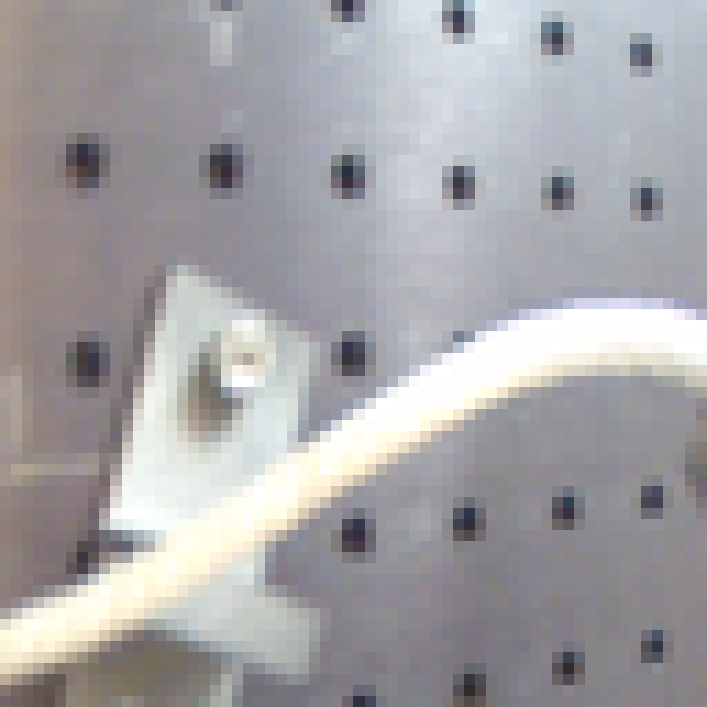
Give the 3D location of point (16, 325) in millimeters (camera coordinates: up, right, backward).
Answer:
(4, -54, -182)

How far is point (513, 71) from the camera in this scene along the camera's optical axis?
0.232 metres

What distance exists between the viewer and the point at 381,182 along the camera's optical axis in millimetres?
215

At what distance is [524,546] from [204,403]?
73 millimetres

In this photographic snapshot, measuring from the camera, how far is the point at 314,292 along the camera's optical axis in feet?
0.684

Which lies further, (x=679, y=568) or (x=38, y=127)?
(x=679, y=568)

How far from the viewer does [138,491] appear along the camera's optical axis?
0.187 metres

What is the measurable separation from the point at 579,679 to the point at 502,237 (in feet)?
0.235

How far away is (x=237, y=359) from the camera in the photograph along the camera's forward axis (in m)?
0.195

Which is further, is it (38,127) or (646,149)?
(646,149)

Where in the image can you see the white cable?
[392,436]

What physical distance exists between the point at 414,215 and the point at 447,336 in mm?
19

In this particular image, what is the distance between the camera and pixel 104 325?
189mm

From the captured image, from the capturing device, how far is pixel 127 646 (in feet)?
0.598

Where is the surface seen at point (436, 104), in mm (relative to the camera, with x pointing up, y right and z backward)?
(36, 16, -222)

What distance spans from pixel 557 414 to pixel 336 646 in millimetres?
61

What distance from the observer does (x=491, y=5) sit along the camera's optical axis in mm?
229

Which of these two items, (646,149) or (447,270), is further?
(646,149)
